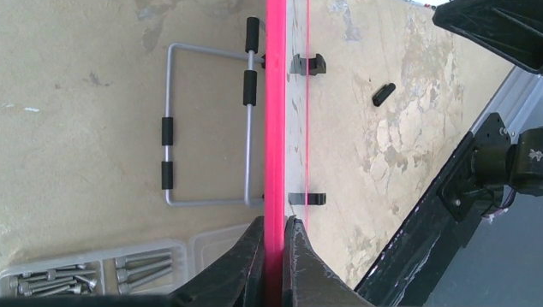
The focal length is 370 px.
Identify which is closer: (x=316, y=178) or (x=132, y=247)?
(x=132, y=247)

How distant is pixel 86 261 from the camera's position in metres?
0.314

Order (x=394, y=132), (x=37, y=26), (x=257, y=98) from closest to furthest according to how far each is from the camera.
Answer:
(x=37, y=26) → (x=257, y=98) → (x=394, y=132)

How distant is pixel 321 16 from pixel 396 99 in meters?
0.155

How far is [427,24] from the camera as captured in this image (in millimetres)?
534

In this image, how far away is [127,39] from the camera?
0.341 meters

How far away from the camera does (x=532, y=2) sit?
218 mm

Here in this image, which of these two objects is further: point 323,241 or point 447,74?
point 447,74

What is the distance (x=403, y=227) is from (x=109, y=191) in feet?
1.226

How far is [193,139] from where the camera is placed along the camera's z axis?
0.366 m

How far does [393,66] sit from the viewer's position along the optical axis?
0.499m

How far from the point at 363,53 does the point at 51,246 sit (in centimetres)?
39.8

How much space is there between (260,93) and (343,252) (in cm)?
21.9

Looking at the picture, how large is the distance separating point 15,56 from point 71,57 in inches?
1.48

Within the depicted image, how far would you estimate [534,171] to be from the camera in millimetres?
448

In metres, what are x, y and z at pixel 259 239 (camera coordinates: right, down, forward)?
(-0.003, 0.027, 0.113)

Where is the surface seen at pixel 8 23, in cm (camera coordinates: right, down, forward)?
(-20.4, -10.1, 30.2)

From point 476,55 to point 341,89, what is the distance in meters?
0.301

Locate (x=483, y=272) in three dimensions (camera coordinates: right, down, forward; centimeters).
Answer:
(35.2, 19.8, 57.8)

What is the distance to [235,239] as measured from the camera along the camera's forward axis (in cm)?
38.0

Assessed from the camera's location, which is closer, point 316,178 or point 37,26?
point 37,26

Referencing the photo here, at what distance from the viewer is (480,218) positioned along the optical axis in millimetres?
577

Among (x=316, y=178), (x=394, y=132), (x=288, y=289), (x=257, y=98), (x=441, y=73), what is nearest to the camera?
(x=288, y=289)
